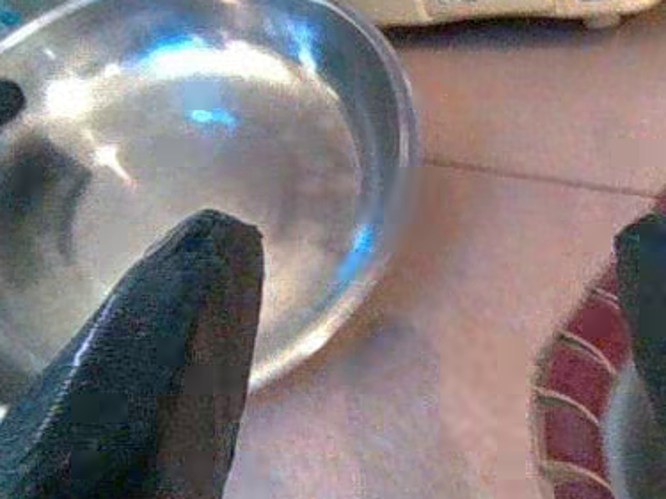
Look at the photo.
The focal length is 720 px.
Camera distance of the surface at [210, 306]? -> Close to 7.8 cm.
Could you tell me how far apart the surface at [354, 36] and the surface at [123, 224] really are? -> I'd say 11.0 cm.
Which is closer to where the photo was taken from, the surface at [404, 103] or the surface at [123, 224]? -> The surface at [404, 103] is the nearer one.
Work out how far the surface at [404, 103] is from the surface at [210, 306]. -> 16.5 cm or so.
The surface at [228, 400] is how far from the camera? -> That's 8.8 cm.
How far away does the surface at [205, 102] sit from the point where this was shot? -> About 28.4 cm.
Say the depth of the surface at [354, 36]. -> It's about 25.2 cm away.
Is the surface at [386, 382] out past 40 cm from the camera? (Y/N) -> N
